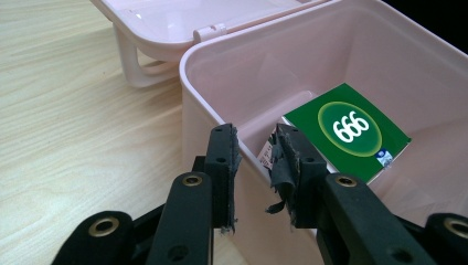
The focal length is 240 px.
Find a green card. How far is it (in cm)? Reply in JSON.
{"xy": [360, 140], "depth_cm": 18.4}
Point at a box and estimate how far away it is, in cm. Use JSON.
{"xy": [257, 71], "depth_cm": 20.0}
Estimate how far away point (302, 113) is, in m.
0.19
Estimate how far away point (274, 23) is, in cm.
16.9
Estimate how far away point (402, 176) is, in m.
0.26
